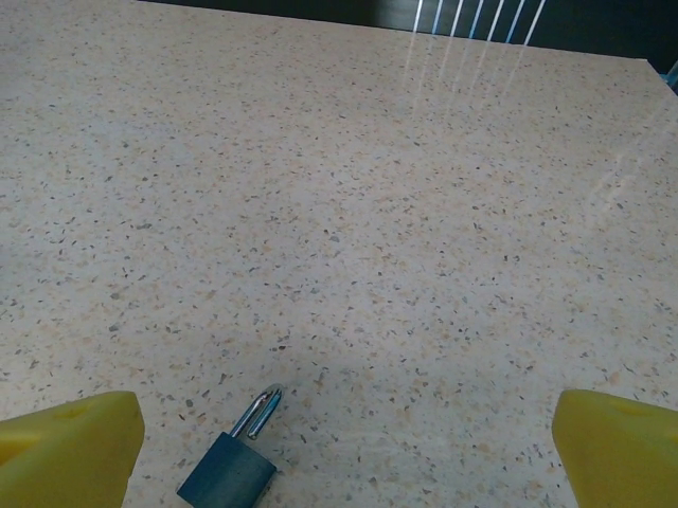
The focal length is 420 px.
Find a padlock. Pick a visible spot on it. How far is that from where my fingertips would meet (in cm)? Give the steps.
Where the fingertips would meet: at (346, 412), depth ≈ 9.3 cm
Padlock: at (231, 476), depth ≈ 14.0 cm
Ahead = object depth - fingertip depth = 14.0 - 9.3 = 4.7 cm
Right of the fingertips ≈ -3.9 cm
Down from the fingertips ≈ 4.0 cm
Distance = sqrt(ahead^2 + right^2 + down^2) = sqrt(4.7^2 + (-3.9)^2 + 4.0^2) = 7.3 cm
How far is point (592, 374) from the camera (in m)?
0.188
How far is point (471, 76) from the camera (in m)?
0.355
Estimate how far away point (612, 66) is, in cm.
39.4
